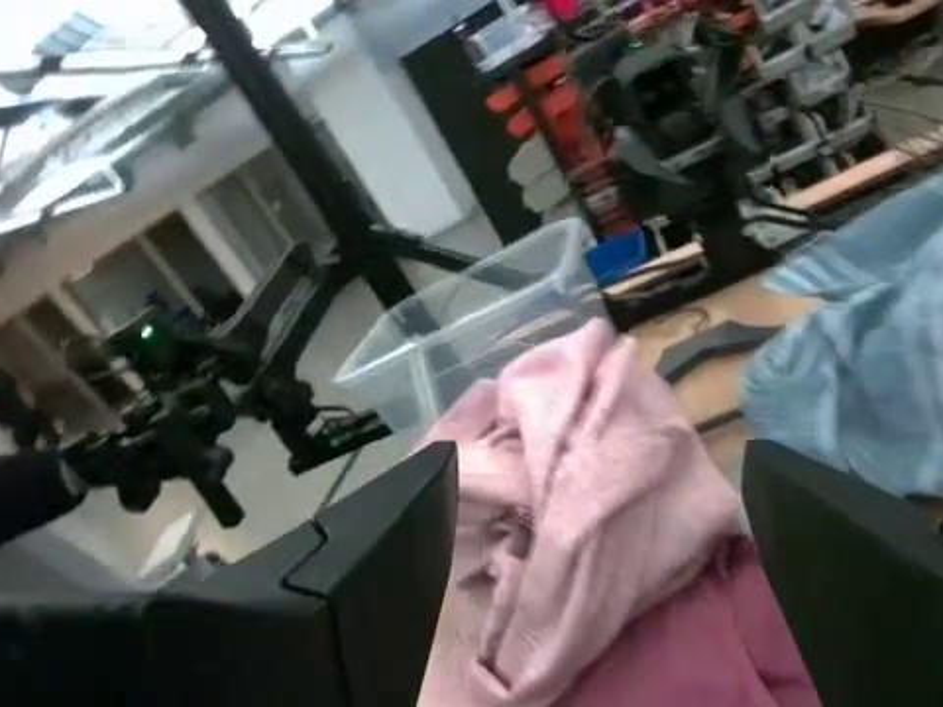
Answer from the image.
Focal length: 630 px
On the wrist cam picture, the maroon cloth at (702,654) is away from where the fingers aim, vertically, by nineteen centimetres down.
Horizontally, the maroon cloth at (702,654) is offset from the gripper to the right.
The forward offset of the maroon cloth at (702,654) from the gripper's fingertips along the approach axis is fourteen centimetres.
